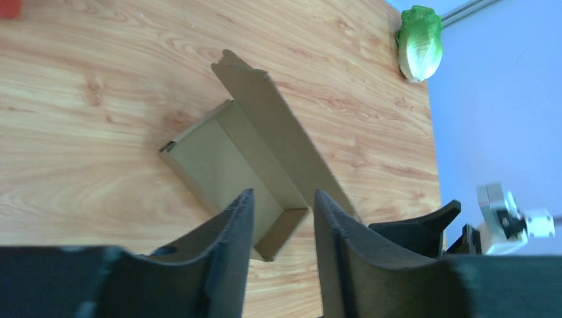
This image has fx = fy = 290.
- Depth estimate for the spot at column 512, row 49, please. Measure in cm.
- 71.3 centimetres
- Could you estimate how much farther the spot at column 333, row 52 is from the camera than the spot at column 300, row 96 (cm)?
- 7.8 centimetres
- Depth order question: does the spot at column 512, row 77 come after the spot at column 356, row 92 going away from the camera? Return a boolean.
- true
- Looking at this photo, what's the depth of the spot at column 181, row 144 (cm)?
- 35.0 centimetres
- Where along the depth axis is the spot at column 15, row 53, counting from the camera (cm)?
- 26.6 centimetres
- How long would a straight line from the spot at column 512, row 49 to the spot at column 512, row 77 be (cm)?
- 7.3 centimetres
